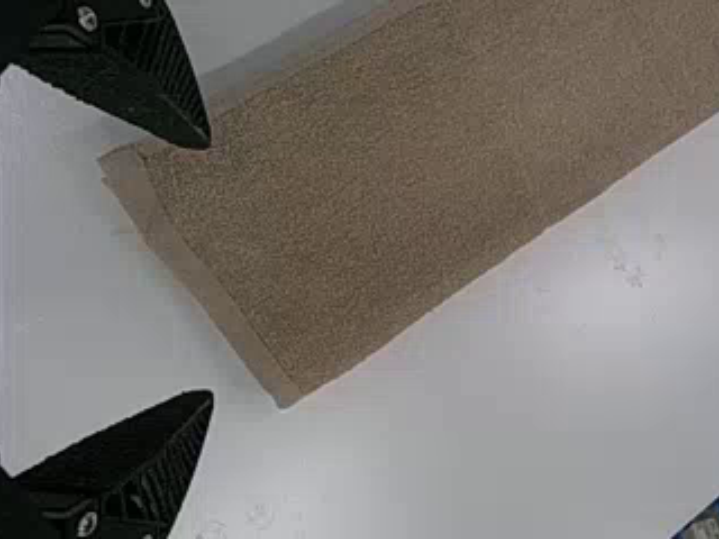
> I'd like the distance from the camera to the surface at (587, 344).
It's 35.7 centimetres away.
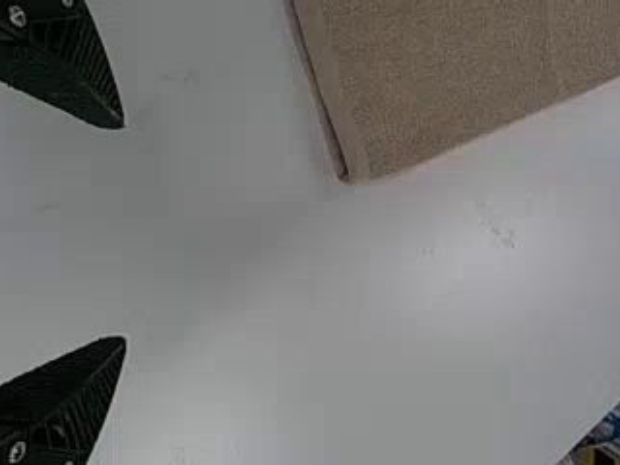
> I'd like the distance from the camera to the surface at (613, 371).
It's 48.3 centimetres away.
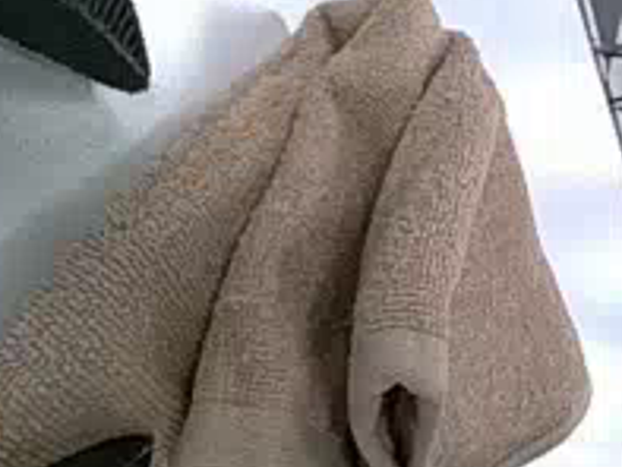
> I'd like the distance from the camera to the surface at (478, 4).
It's 36.5 centimetres away.
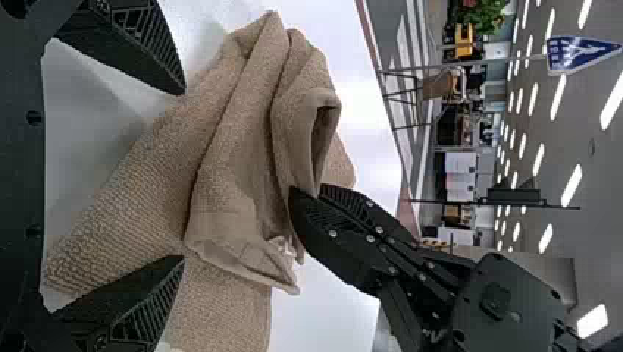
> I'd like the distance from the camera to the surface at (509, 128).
It's 794.3 centimetres away.
